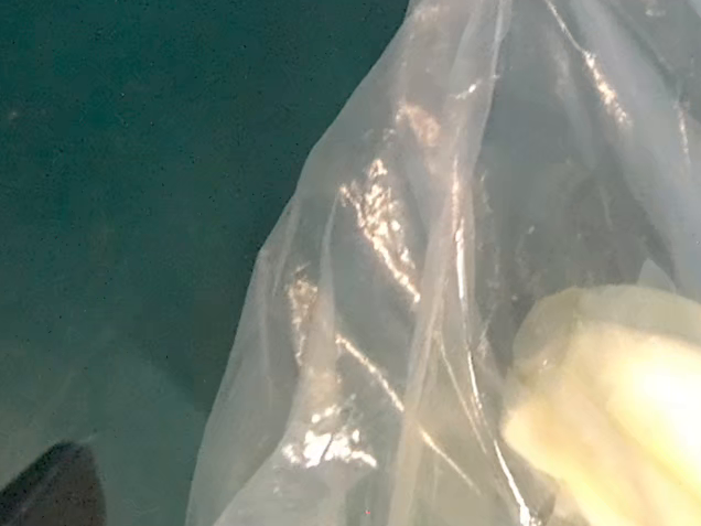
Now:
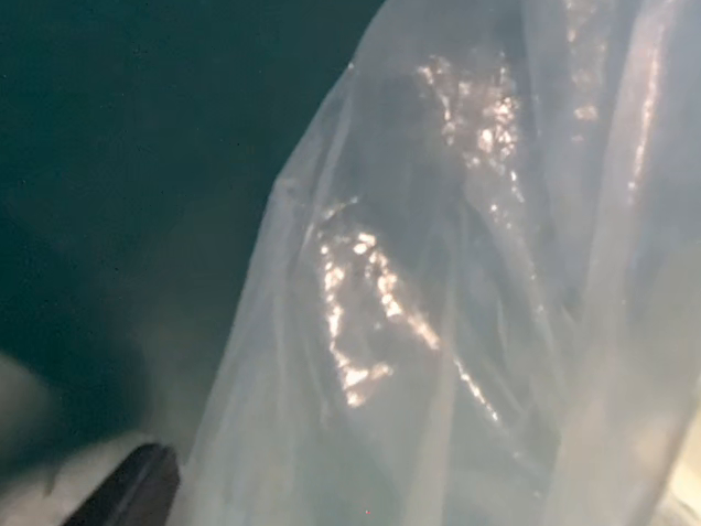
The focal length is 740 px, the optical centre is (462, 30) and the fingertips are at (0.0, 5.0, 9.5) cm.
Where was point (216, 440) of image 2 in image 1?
[225, 411]
